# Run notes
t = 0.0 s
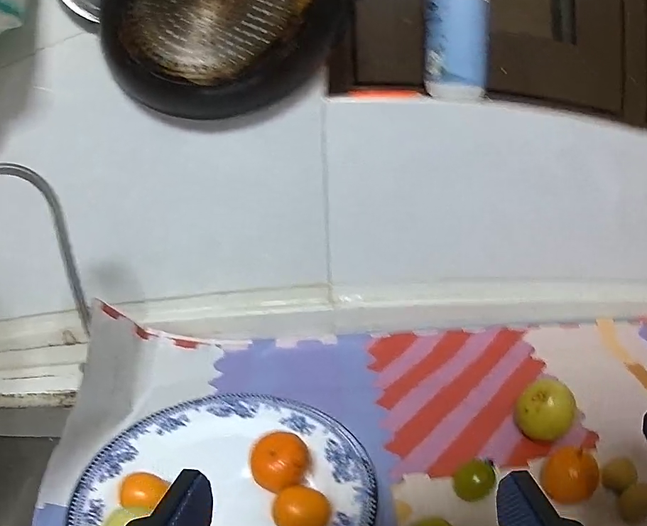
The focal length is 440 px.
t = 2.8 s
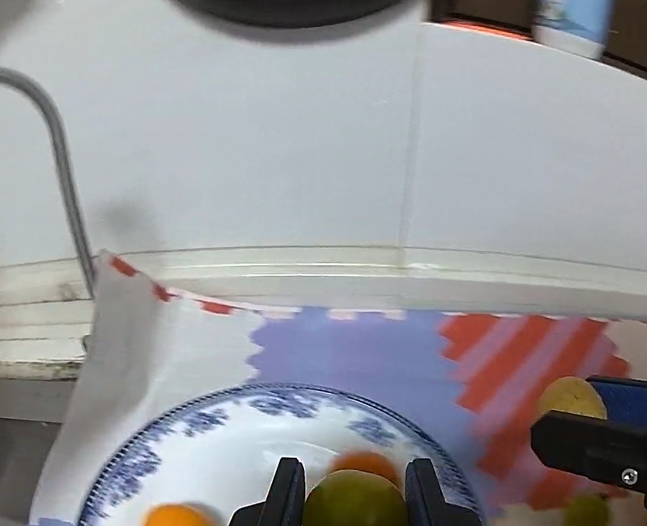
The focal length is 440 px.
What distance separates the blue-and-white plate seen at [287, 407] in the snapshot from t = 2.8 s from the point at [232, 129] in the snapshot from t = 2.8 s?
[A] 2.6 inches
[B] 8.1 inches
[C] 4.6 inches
B
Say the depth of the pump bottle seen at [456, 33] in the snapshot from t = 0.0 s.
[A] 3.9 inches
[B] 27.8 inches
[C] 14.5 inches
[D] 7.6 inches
C
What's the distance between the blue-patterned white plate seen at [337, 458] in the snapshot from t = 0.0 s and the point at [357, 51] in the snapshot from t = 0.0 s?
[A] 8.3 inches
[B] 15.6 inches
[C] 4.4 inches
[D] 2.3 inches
B
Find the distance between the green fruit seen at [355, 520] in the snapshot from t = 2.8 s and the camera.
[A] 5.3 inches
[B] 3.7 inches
B
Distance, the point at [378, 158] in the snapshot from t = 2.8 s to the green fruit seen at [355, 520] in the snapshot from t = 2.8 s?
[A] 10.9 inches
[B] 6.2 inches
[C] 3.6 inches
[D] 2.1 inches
A
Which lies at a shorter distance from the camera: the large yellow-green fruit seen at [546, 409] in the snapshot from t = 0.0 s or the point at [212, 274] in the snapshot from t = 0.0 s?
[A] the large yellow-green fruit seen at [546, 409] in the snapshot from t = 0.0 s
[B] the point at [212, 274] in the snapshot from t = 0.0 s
A
